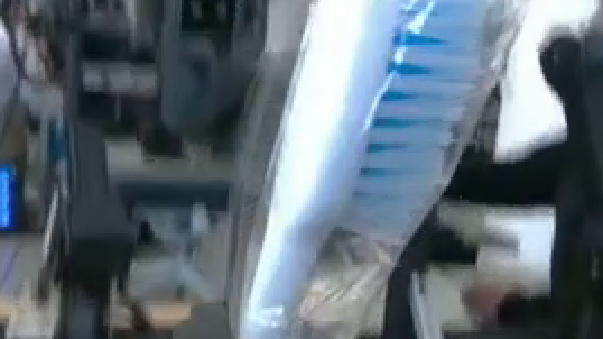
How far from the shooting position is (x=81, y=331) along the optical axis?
731 millimetres

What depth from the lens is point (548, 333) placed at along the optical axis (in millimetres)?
884

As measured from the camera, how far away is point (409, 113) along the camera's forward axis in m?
0.087

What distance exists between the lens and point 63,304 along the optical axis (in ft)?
2.424

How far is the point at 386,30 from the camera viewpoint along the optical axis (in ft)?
0.278

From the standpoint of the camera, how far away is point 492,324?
2.898 feet

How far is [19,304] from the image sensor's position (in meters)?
0.788

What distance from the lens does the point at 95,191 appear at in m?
0.711

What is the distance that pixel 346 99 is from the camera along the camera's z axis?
0.086 meters
